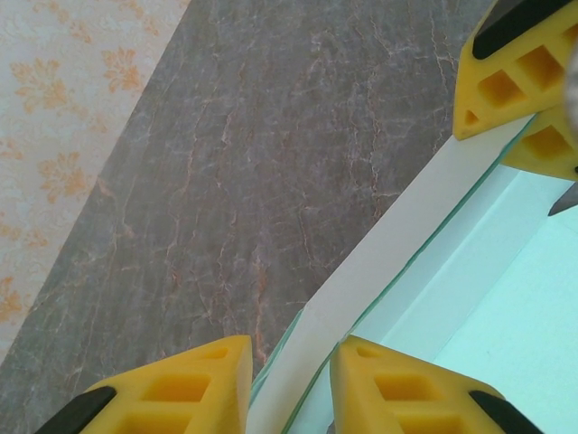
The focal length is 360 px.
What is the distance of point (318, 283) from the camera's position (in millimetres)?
279

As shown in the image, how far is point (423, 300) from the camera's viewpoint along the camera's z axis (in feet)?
0.67

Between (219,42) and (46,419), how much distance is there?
0.43 meters

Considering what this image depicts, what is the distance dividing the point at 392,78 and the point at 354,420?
1.050ft

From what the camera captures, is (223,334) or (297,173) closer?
(223,334)

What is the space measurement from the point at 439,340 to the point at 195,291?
200mm

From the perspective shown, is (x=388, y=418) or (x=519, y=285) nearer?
(x=388, y=418)

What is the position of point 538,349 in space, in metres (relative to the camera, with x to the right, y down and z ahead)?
(0.151, 0.078, 0.208)

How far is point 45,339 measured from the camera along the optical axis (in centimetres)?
35.7

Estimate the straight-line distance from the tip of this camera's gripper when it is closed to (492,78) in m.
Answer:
0.09

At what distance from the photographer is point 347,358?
75mm

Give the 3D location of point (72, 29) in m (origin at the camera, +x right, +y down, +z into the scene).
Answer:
(-0.218, -0.193, 0.362)

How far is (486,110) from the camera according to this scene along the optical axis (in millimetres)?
101

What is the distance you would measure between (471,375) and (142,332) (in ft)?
0.87

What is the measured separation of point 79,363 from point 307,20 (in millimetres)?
420

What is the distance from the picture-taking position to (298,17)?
39.4 cm

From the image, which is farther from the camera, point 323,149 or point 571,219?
point 323,149

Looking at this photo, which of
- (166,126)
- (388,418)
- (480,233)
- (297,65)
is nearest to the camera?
(388,418)

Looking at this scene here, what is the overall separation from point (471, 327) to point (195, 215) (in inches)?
9.84

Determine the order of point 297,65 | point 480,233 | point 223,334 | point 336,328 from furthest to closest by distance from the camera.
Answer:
point 297,65
point 223,334
point 480,233
point 336,328

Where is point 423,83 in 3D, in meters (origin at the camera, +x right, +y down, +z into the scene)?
(0.122, -0.118, 0.310)

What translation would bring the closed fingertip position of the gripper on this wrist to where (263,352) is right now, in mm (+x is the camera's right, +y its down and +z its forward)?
(-18, 70, 182)

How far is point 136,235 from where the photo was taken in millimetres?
364

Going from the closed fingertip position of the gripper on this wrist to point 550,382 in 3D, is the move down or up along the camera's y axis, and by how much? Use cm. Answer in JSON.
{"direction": "down", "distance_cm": 6.0}

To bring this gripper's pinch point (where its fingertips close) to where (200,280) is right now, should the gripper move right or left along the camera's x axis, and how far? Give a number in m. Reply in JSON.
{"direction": "left", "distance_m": 0.076}

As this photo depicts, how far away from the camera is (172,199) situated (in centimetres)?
36.4

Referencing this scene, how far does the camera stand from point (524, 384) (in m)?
0.20
